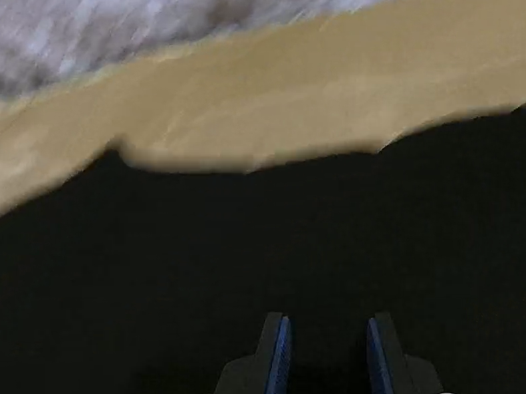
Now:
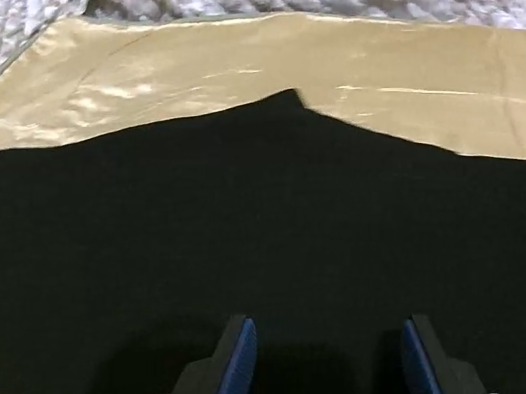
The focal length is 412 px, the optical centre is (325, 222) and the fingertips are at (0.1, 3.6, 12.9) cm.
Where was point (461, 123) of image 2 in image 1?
[268, 130]
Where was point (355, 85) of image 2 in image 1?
[178, 120]
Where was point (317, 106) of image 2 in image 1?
[144, 150]
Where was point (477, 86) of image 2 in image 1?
[292, 85]
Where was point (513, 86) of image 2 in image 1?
[330, 74]
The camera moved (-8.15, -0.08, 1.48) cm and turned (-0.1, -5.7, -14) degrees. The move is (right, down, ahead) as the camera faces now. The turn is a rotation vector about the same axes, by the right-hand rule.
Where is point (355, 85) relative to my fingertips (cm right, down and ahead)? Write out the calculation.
Match in image 1: (178, 120)
Lens distortion: too large to triangulate
Depth by eye ≈ 29.7 cm
Right of the camera ≈ 2.2 cm
Down from the camera ≈ -10.3 cm
From the fingertips = (right, down, depth) − fingertips = (2.2, -10.3, 29.7) − (0.1, 3.6, 12.9) = (2.1, -13.9, 16.8) cm
Between the fingers? no
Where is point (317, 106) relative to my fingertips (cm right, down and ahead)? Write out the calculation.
Match in image 1: (144, 150)
Lens distortion: too large to triangulate
Depth by eye ≈ 27.8 cm
Right of the camera ≈ -0.6 cm
Down from the camera ≈ -8.0 cm
From the fingertips = (right, down, depth) − fingertips = (-0.6, -8.0, 27.8) − (0.1, 3.6, 12.9) = (-0.7, -11.6, 14.9) cm
Between the fingers? no
